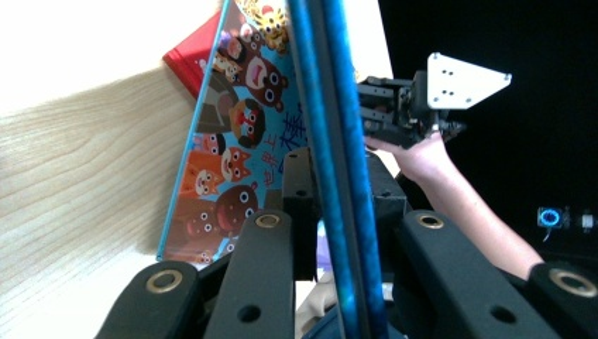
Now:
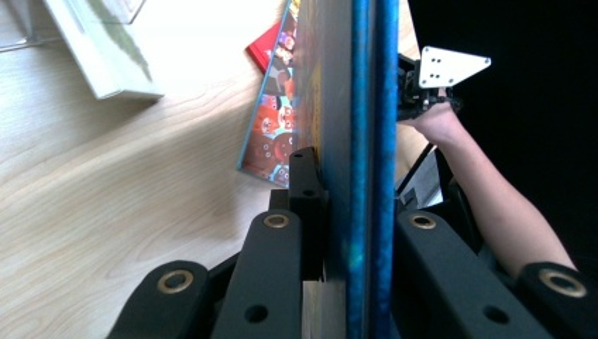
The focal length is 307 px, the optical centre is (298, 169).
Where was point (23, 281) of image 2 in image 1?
out of view
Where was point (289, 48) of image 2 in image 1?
[235, 57]
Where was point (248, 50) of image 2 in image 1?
[168, 59]
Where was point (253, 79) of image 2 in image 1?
[176, 107]
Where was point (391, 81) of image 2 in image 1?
moved
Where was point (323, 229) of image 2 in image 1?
moved
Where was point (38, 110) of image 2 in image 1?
out of view
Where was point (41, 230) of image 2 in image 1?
out of view
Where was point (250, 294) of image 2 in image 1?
on the gripper
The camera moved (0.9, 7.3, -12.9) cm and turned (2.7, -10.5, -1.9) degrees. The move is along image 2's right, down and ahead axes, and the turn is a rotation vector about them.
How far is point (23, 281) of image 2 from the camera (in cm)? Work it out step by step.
In image 1: out of view, so can't triangulate
Depth ≈ 24.9 cm
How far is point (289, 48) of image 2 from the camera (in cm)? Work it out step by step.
In image 1: (235, 57)
Lens distortion: small
Without the rotation = (235, 57) rotated by (-2.7, 10.5, 1.9) degrees = (296, 74)
Shift in y = 74 - 48 = 26 px
Pixels from centre = 74 - 169 = -95 px
Depth = (focal length * move down - pixels from centre * move ahead) / shift = (307 * 7.3 - (-95) * (-12.9)) / 26 = (2241.1 - 1225.5) / 26 = 1015.6 / 26 = 39.1 cm
